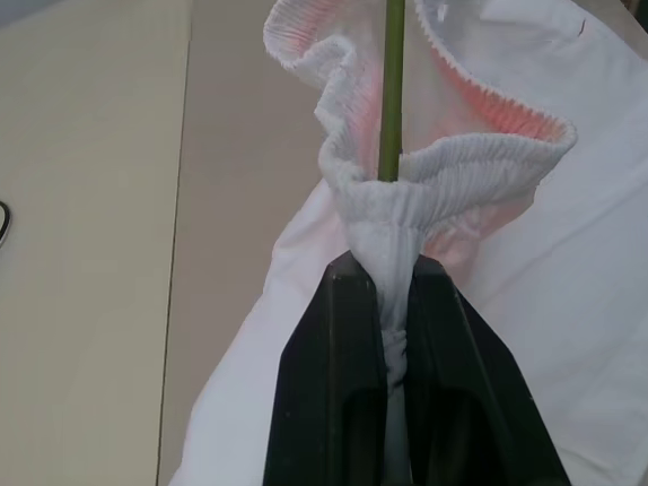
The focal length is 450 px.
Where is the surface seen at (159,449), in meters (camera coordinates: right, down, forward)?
(-0.099, 0.125, 0.268)

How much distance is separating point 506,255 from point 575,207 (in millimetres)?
49

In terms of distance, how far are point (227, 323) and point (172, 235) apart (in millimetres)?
101

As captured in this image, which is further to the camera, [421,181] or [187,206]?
[187,206]

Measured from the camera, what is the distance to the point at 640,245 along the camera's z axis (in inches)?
9.04

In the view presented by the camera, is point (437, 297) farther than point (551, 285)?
No

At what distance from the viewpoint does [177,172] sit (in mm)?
388

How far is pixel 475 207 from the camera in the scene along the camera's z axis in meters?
0.090

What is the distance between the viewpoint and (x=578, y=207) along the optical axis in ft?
0.815

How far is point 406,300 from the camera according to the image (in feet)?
0.238

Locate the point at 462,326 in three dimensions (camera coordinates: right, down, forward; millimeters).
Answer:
(20, 12, 65)

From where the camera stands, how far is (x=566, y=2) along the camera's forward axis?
0.330m

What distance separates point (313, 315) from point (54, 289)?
38.0cm

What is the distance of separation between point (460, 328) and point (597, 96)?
0.955ft

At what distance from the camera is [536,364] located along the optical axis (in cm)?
22.1

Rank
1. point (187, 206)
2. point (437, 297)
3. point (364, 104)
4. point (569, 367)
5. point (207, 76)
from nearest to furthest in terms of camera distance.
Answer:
point (437, 297)
point (364, 104)
point (569, 367)
point (187, 206)
point (207, 76)

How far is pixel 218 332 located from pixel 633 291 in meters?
0.241

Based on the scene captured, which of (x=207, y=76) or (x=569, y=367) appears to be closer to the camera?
(x=569, y=367)

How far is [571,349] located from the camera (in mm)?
219

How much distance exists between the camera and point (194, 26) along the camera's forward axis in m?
0.499

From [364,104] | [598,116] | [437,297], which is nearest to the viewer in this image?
[437,297]

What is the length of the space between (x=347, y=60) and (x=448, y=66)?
2.6 cm

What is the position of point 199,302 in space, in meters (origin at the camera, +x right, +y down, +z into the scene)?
(-0.086, 0.041, 0.309)
